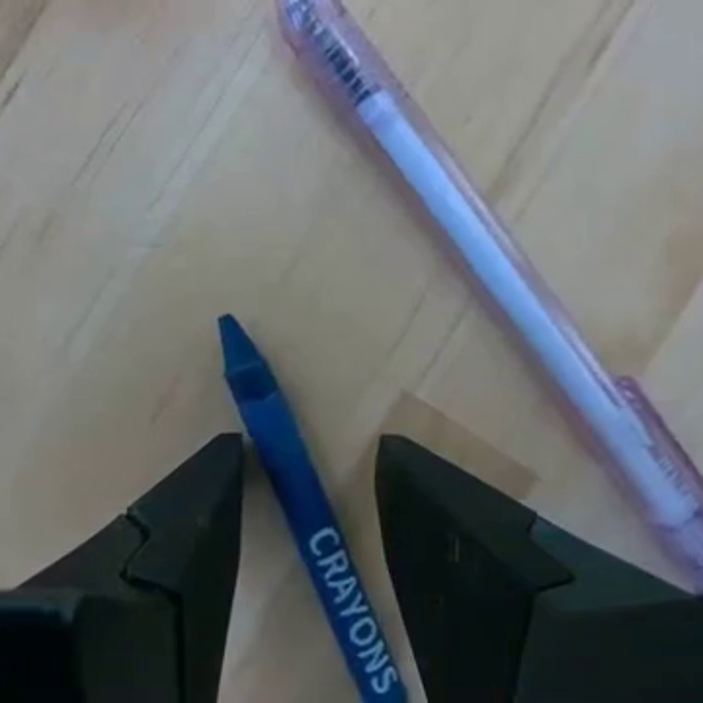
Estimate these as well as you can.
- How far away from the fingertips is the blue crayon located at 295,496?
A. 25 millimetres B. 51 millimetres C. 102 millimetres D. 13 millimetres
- D
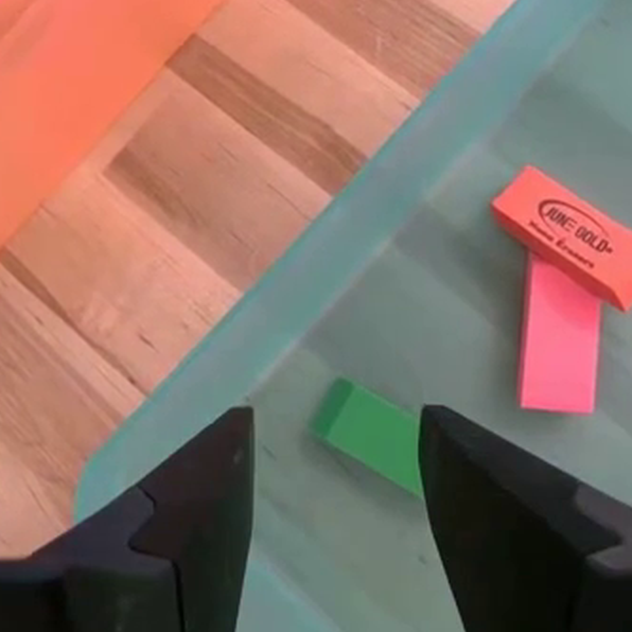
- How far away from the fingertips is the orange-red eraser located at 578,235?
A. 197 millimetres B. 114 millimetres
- B
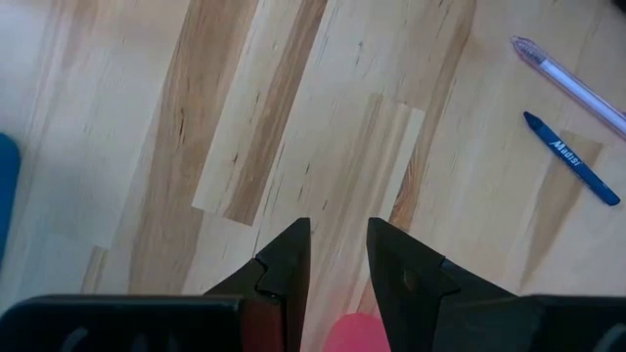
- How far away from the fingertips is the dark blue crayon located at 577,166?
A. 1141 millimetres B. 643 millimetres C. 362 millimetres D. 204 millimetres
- D
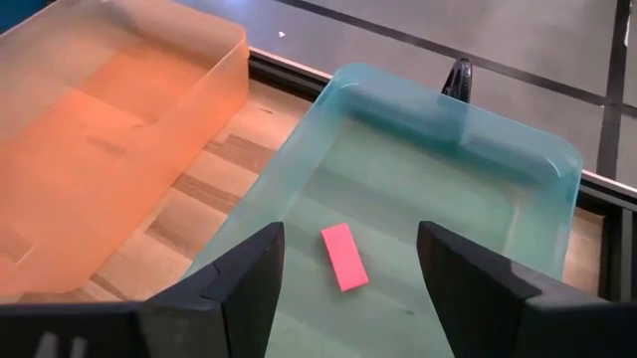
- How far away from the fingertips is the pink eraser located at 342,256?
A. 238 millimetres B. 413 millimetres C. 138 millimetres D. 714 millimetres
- C
